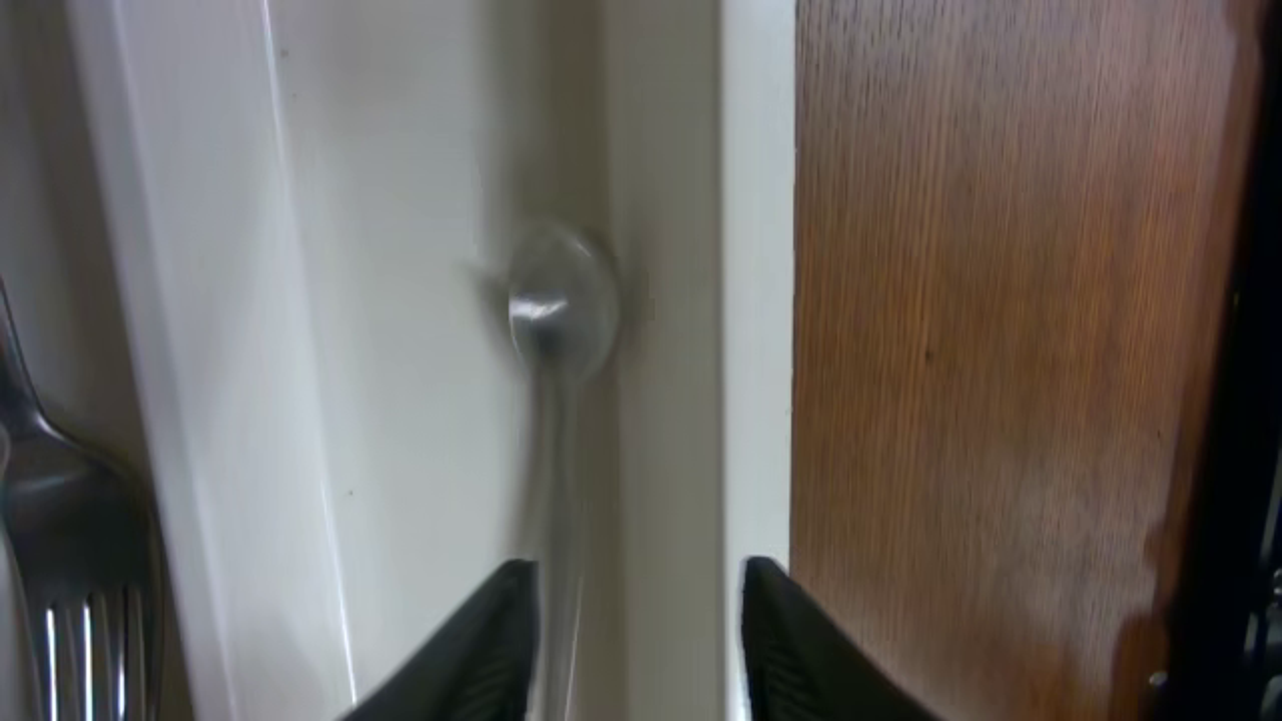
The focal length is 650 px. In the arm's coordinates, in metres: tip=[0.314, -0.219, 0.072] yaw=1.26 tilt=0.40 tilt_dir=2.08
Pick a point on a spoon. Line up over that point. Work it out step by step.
Spoon: at (563, 283)
Spot straight below the gripper: (557, 445)
Gap right in the picture ≈ 0.002 m
Gap up in the picture ≈ 0.040 m
Picture right, in the arm's axes = (cos(yaw), sin(yaw)) = (cos(1.26), sin(1.26)) = (0.306, 0.952)
Picture up, in the arm's axes = (-sin(yaw), cos(yaw)) = (-0.952, 0.306)
Move = gap right × picture right + gap up × picture up = 0.002 × (0.306, 0.952) + 0.040 × (-0.952, 0.306) = (-0.037, 0.014) m
Goal = tip + move = (0.314, -0.219) + (-0.037, 0.014) = (0.277, -0.205) m
Distance to move = √((-0.037)² + 0.014²) = 0.040 m
Lined up before moving (within 0.02 m)? 0.040 ≥ 0.02, so no
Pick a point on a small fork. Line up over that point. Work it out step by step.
Small fork: at (77, 517)
Spot straight below the gripper: (557, 445)
Gap right in the picture ≈ -0.103 m
Gap up in the picture ≈ -0.008 m
Picture right, in the arm's axes = (cos(yaw), sin(yaw)) = (cos(1.26), sin(1.26)) = (0.306, 0.952)
Picture up, in the arm's axes = (-sin(yaw), cos(yaw)) = (-0.952, 0.306)
Move = gap right × picture right + gap up × picture up = -0.103 × (0.306, 0.952) + (-0.008) × (-0.952, 0.306) = (-0.024, -0.101) m
Goal = tip + move = (0.314, -0.219) + (-0.024, -0.101) = (0.290, -0.320) m
Distance to move = √((-0.024)² + (-0.101)²) = 0.104 m
Lined up before moving (within 0.02 m)? 0.104 ≥ 0.02, so no
